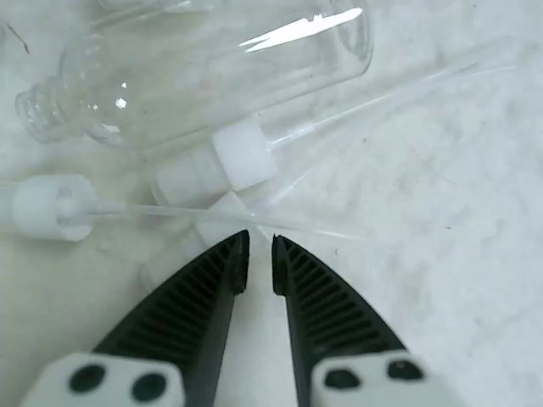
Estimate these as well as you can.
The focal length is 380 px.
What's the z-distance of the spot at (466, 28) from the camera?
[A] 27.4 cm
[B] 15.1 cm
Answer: [B] 15.1 cm
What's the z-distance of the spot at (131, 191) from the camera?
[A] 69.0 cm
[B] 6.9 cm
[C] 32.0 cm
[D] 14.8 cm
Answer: [D] 14.8 cm
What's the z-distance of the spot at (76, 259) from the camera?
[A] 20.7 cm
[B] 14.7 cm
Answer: [B] 14.7 cm
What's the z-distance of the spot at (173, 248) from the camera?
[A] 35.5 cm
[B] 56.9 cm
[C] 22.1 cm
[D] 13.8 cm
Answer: [D] 13.8 cm
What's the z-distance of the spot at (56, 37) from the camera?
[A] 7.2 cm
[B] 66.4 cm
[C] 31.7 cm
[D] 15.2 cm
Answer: [D] 15.2 cm
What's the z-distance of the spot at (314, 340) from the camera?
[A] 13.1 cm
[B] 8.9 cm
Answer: [B] 8.9 cm
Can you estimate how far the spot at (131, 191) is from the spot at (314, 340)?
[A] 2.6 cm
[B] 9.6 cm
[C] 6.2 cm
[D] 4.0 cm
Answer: [B] 9.6 cm
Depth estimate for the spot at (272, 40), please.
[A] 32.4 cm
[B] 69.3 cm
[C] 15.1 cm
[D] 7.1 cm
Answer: [C] 15.1 cm
